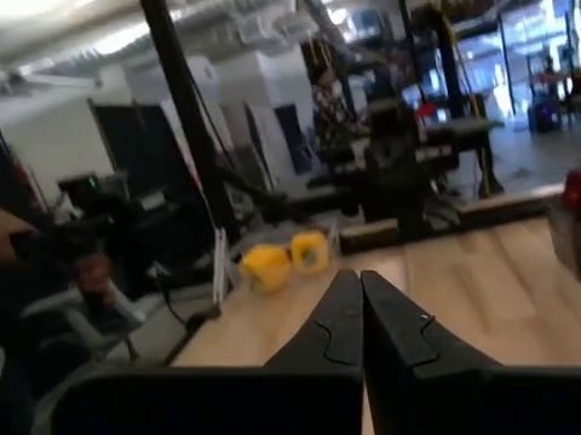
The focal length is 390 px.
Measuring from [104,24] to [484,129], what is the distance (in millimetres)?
3645

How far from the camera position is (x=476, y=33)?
4500 mm

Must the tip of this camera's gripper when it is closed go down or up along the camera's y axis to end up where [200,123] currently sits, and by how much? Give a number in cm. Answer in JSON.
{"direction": "up", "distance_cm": 19.4}

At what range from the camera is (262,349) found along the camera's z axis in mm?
515

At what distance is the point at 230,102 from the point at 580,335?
4.67m

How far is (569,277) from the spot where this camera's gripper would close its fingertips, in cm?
48.0

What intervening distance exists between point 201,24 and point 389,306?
14.659ft

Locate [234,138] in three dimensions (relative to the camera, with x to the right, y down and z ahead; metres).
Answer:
(-0.656, -0.939, 4.746)

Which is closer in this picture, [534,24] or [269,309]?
[269,309]

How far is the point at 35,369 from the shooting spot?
6.944 ft

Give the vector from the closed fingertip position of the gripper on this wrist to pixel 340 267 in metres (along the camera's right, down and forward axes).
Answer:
(0.074, 0.073, 0.610)

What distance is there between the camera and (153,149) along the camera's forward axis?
2.93 m

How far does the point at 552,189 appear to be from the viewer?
2.575ft

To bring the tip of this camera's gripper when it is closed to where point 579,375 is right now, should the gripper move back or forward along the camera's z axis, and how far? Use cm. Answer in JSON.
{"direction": "back", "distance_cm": 7.4}

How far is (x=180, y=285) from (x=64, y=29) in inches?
145.19

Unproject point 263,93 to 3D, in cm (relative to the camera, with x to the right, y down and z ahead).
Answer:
(-30.7, -144.1, 462.5)

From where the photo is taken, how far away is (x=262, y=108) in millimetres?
4654

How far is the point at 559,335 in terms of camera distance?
365mm

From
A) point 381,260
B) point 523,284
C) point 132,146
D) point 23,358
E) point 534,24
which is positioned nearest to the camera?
point 523,284

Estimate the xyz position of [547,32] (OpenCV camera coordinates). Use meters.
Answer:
(2.860, -2.070, 4.137)

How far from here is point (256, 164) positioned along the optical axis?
380.2 cm

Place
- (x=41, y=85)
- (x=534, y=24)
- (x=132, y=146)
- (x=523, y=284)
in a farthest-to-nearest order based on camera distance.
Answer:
(x=534, y=24) → (x=41, y=85) → (x=132, y=146) → (x=523, y=284)

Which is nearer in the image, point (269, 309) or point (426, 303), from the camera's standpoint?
point (426, 303)

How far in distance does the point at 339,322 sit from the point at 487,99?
5.35 meters

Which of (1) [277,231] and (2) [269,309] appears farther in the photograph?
(1) [277,231]

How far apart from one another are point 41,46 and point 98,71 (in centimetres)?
49.8

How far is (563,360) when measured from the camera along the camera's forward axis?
1.088ft
